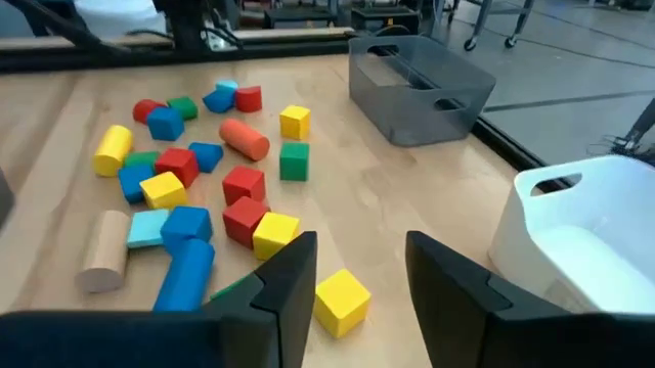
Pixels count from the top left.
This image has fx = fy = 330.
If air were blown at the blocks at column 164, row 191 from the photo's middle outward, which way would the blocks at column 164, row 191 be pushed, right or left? Left
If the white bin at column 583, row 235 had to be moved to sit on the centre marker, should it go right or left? Left
